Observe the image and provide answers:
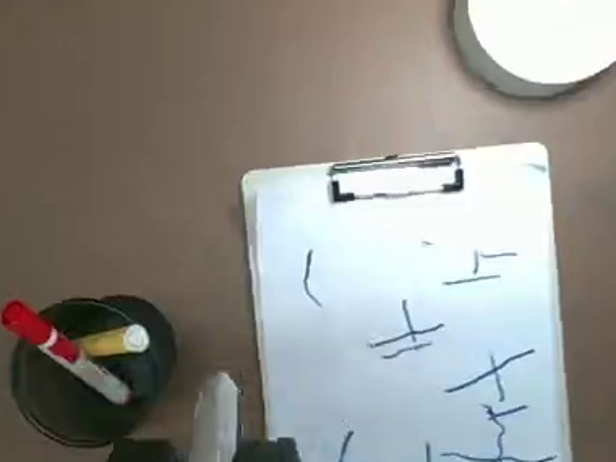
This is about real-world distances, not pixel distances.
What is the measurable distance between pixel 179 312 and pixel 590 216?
310 mm

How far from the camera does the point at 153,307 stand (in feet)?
1.472

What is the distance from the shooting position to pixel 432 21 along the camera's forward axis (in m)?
0.479

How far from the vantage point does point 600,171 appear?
0.481 m

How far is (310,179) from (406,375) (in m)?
0.161

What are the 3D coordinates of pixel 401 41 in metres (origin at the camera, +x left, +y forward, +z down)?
(-0.067, 0.477, -0.138)

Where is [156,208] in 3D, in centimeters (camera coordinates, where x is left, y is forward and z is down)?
(11.3, 46.0, -1.7)

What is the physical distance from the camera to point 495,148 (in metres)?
0.476

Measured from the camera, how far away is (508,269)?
0.473 m

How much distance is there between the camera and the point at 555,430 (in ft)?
1.546

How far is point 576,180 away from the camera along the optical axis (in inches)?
18.90

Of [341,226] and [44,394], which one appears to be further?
[341,226]

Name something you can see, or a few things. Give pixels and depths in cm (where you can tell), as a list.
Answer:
- yellow pen [114, 344]: 35.5 cm
- blue pen [205, 449]
- red pen [55, 347]: 35.9 cm

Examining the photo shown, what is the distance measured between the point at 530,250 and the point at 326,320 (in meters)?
0.157

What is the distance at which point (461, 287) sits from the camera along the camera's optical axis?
18.50 inches

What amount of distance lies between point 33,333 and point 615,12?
0.429m

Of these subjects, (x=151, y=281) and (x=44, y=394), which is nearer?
(x=44, y=394)

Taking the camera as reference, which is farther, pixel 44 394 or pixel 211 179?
pixel 211 179
